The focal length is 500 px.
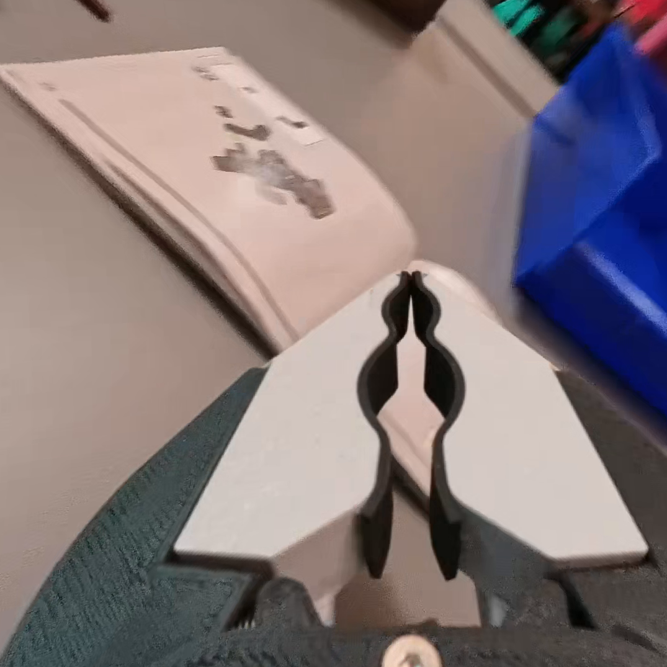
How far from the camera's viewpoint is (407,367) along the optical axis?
7.60 inches

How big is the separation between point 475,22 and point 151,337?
20.67 inches

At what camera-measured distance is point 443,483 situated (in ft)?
0.237

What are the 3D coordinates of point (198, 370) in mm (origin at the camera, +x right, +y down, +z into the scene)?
(-39, 11, 158)

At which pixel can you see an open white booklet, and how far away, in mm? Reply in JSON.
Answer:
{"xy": [234, 143], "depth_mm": 203}

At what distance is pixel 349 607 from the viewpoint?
146 millimetres

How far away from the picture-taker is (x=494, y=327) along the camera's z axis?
0.103m

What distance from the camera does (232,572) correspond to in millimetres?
66

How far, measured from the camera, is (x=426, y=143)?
31.3cm

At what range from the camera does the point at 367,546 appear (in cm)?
7.6

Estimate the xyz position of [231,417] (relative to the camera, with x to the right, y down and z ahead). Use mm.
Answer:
(-16, 14, 88)

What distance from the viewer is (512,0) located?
2.061 m

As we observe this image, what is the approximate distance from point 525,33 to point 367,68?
172.5 cm
